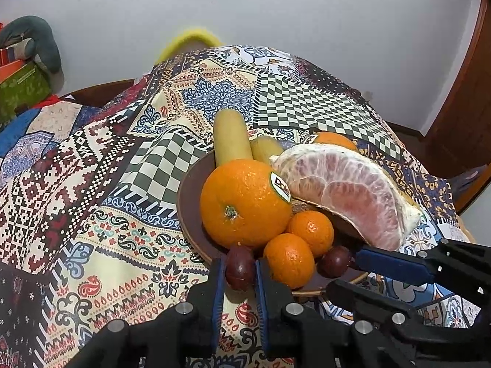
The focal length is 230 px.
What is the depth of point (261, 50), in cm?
43.8
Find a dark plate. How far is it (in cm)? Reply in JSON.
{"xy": [190, 189], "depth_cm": 19.0}
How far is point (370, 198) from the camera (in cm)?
13.6
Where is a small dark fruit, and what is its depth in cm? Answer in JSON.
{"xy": [241, 269], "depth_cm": 11.5}
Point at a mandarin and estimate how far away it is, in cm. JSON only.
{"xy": [245, 202], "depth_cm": 12.8}
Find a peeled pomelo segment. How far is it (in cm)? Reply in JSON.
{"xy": [334, 177], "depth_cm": 14.6}
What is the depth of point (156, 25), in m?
0.85
